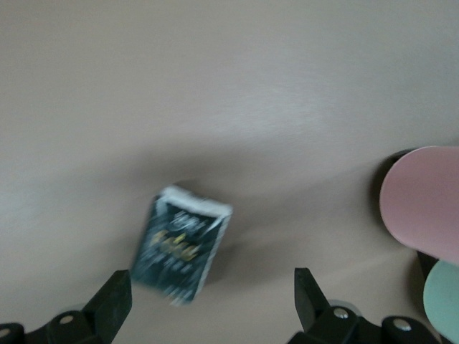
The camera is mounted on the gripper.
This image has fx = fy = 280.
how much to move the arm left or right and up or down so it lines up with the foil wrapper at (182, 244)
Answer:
0.024 m left and 0.003 m up
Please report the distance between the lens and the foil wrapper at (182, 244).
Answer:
0.202 m
